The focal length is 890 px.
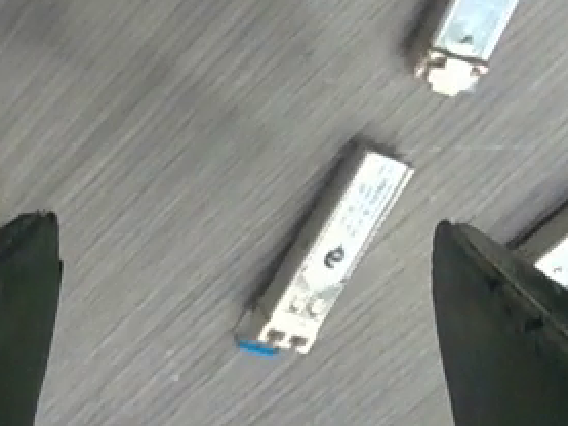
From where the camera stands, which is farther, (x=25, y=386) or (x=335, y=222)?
(x=335, y=222)

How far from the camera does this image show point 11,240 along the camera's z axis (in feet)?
0.411

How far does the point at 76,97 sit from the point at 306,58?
1.90 inches

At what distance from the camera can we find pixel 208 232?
0.208m

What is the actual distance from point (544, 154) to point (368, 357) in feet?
0.239

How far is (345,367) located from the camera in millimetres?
245

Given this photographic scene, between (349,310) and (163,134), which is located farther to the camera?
(349,310)

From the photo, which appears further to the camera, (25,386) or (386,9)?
(386,9)

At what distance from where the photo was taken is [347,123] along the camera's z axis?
0.645 ft

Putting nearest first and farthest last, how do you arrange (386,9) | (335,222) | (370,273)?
(386,9)
(335,222)
(370,273)

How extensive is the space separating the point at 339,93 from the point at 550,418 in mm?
112

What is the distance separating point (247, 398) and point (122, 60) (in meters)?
0.108

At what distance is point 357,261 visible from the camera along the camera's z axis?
0.210 m

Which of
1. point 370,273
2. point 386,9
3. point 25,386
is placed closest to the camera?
point 25,386

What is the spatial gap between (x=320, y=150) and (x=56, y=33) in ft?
0.211

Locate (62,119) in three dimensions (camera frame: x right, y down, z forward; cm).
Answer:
(-4.6, -2.0, 18.2)

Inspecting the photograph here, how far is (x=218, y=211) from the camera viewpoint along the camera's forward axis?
205 millimetres

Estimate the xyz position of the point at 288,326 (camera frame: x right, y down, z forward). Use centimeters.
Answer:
(0.1, 2.7, 21.4)

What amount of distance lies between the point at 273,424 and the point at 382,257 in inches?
2.47

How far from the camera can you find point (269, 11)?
0.578 feet

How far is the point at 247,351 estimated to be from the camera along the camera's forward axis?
234 millimetres

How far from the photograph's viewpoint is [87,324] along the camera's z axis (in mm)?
218

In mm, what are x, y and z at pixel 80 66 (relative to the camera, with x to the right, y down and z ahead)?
(-41, -30, 176)
